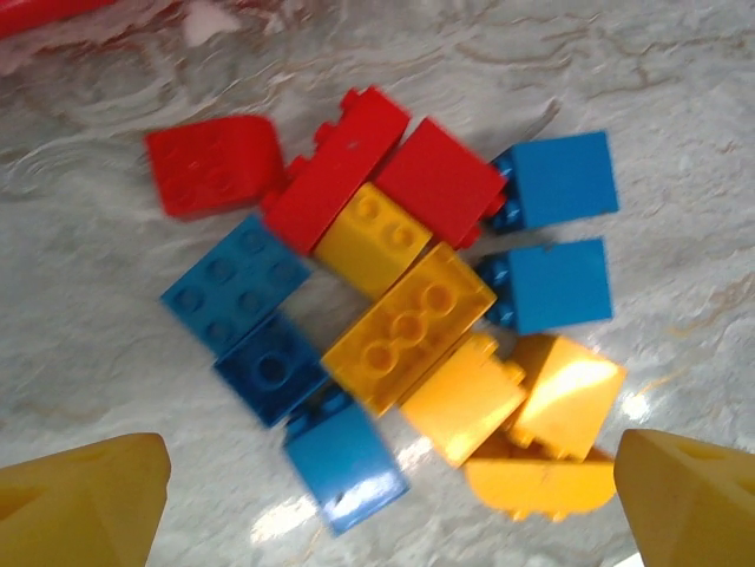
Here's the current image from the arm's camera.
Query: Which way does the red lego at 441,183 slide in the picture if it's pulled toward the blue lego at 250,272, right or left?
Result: left
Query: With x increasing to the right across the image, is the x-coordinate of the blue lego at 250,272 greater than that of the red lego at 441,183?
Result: no
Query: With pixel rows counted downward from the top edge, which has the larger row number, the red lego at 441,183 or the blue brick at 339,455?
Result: the blue brick
